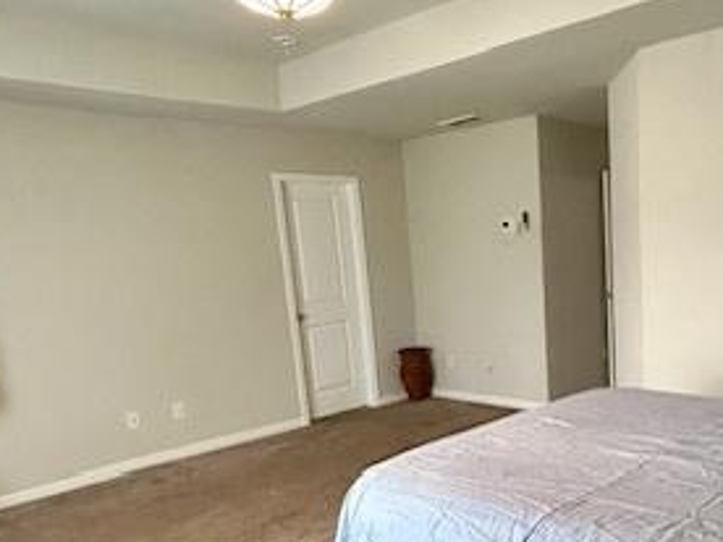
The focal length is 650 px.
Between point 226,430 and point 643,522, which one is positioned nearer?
point 643,522

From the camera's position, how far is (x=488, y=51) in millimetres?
3401

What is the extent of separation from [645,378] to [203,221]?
326 cm

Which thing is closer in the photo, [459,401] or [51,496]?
[51,496]

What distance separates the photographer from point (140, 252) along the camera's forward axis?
484cm

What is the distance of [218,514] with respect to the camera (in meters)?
3.68

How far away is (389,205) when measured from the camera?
19.8 ft

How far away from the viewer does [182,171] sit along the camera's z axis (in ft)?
16.5

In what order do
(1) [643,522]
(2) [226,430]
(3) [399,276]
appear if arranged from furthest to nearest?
(3) [399,276], (2) [226,430], (1) [643,522]

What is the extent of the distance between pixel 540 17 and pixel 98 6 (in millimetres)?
2195

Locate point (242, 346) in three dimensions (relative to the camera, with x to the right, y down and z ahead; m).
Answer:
(-0.82, 0.61, 5.21)

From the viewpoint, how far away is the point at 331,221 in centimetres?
578

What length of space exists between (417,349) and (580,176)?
208cm

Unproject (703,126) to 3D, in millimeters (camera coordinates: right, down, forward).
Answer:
(1737, -733, 3107)

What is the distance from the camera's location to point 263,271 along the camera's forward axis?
533 cm

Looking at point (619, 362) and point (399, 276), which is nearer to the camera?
point (619, 362)

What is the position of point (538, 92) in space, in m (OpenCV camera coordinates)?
(1.21, -1.15, 4.33)

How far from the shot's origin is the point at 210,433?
16.6 ft

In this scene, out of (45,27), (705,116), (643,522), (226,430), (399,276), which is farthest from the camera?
(399,276)

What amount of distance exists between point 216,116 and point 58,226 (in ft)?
3.98

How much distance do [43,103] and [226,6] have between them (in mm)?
1426

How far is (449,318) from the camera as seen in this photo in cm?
584

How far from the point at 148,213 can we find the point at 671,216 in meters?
3.40
